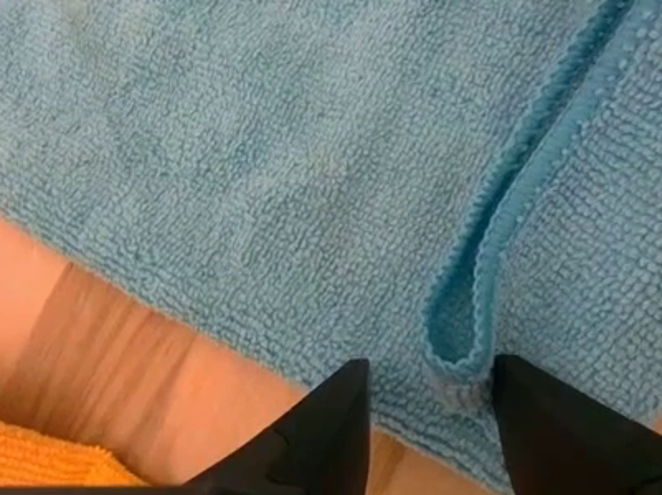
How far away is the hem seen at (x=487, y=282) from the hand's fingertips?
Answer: About 2.5 centimeters
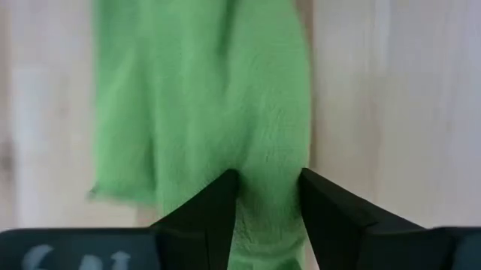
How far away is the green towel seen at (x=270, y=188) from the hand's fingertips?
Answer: About 0.9 centimeters
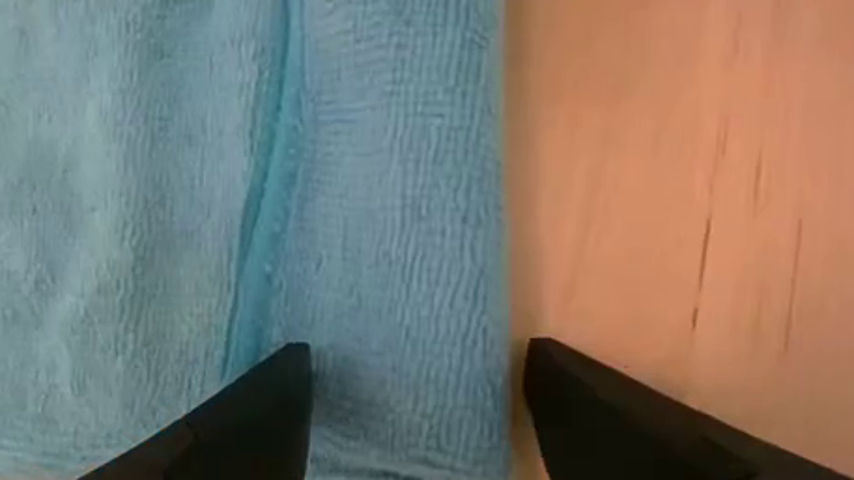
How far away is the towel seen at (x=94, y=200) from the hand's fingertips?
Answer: About 8.6 centimeters
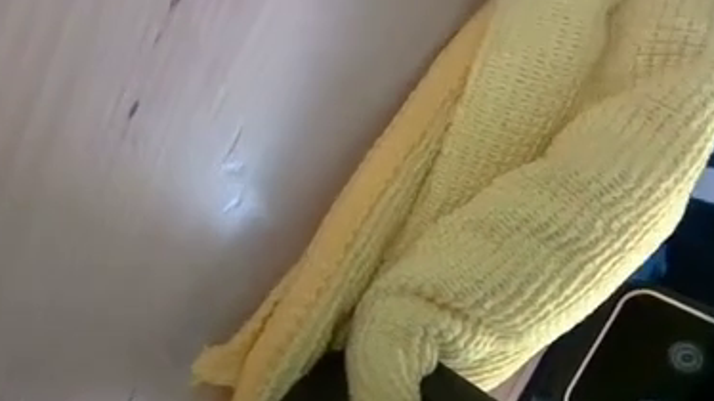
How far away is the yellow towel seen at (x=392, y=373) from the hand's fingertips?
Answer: About 1.7 centimeters
